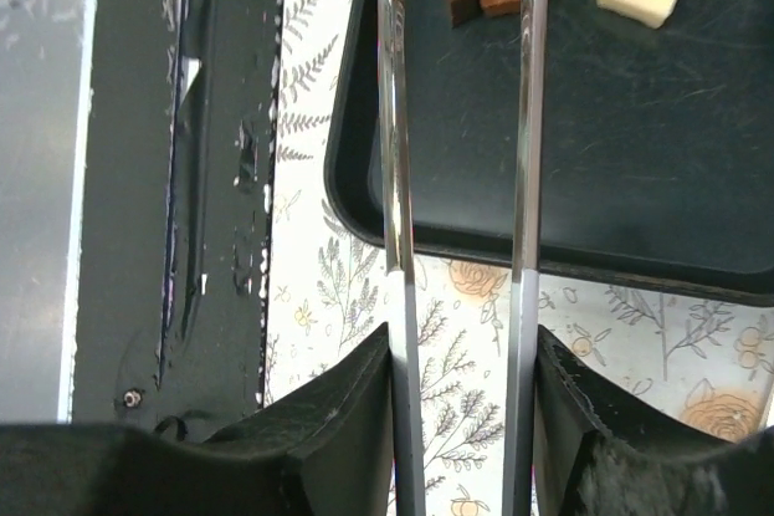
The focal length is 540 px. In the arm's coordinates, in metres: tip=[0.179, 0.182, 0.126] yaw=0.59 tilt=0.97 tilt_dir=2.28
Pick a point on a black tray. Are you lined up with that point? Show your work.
Black tray: pixel (711, 127)
Going straight down, the gripper lands at: (508, 326)
Error right in the picture ≈ 0.099 m
Error up in the picture ≈ 0.095 m
Picture right, in the arm's axes = (cos(yaw), sin(yaw)) = (cos(0.59), sin(0.59)) = (0.831, 0.556)
Picture up, in the arm's axes = (-sin(yaw), cos(yaw)) = (-0.556, 0.831)
Move = error right × picture right + error up × picture up = 0.099 × (0.831, 0.556) + 0.095 × (-0.556, 0.831) = (0.029, 0.134) m
Goal = tip + move = (0.179, 0.182) + (0.029, 0.134) = (0.208, 0.316) m
Distance to move = √(0.029² + 0.134²) = 0.137 m
Lined up (within 0.02 m)? 0.137 ≥ 0.02, so no
